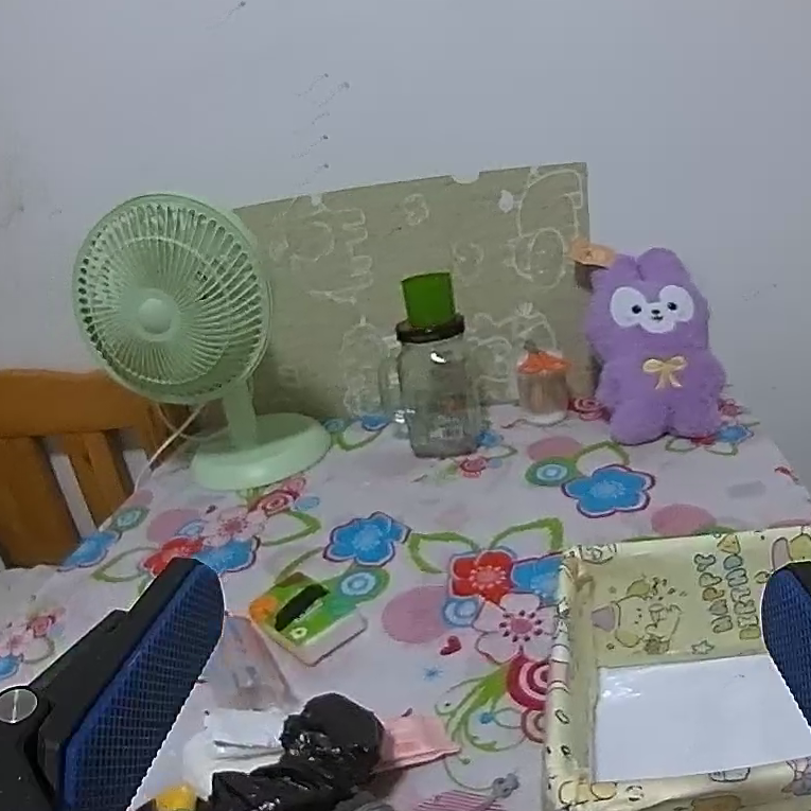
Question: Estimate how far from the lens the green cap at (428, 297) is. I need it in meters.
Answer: 0.645 m

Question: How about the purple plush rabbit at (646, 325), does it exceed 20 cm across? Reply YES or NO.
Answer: NO

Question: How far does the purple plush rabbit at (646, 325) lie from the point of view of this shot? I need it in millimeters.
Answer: 665 mm

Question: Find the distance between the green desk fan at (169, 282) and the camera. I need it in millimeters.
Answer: 547 mm

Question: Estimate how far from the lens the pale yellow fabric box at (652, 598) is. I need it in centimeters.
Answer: 33.4 cm

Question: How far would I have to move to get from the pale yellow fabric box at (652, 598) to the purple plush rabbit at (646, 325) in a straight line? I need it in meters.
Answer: 0.381 m

